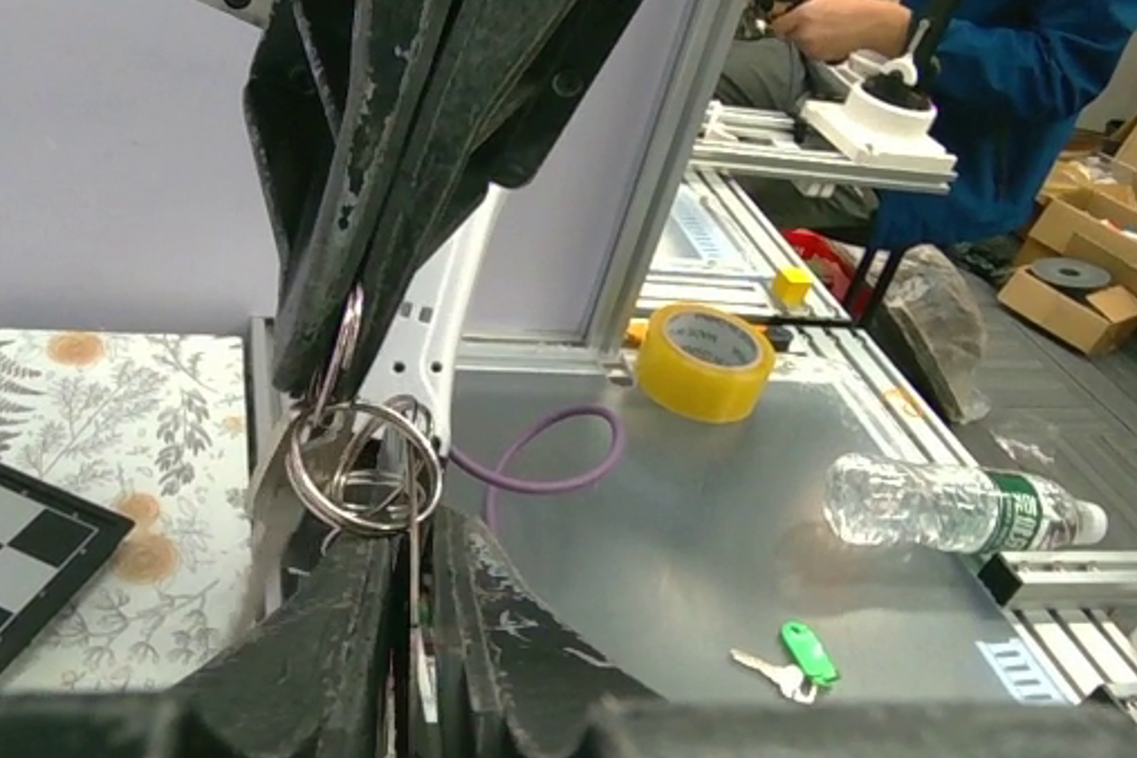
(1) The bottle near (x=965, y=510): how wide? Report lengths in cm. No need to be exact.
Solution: 6
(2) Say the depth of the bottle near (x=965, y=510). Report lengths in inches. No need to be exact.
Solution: 26
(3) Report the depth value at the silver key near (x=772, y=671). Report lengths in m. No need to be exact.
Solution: 0.59
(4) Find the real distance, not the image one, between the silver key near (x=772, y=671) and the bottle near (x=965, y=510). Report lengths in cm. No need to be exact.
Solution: 21
